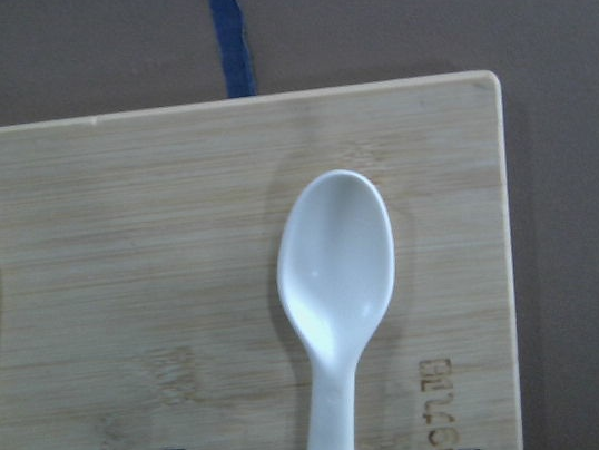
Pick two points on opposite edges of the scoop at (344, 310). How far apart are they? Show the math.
Real size ≈ 2.9 cm
Endpoints: (284, 310), (386, 310)
Size in the image = 386 - 284 = 102 px
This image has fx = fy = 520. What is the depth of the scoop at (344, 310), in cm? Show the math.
Depth = focal length * real size / size in the image = 520 * 2.9 / 102 = 14.8 cm
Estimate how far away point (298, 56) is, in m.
0.163
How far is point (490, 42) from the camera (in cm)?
16.2
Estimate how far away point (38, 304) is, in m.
0.157
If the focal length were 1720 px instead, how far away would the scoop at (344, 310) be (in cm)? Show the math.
Depth = focal length * real size / size in the image = 1720 * 2.9 / 102 = 48.9 cm
